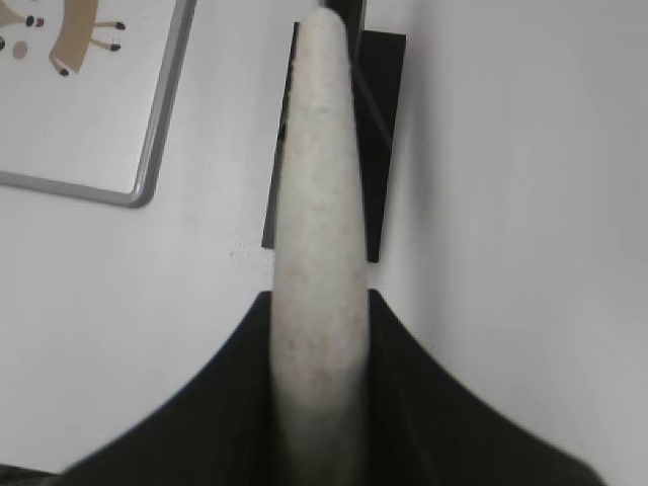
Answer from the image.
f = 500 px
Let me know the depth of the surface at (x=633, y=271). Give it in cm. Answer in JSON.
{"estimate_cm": 32.5}
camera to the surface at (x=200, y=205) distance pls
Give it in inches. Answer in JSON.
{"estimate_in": 13.4}
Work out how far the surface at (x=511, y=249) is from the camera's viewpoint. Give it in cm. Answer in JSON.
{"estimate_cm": 32.9}
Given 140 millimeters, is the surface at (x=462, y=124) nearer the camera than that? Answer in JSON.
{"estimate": false}
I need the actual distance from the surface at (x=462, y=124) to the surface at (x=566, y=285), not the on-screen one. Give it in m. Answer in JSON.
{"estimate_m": 0.126}
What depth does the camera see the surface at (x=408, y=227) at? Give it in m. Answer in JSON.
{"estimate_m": 0.333}
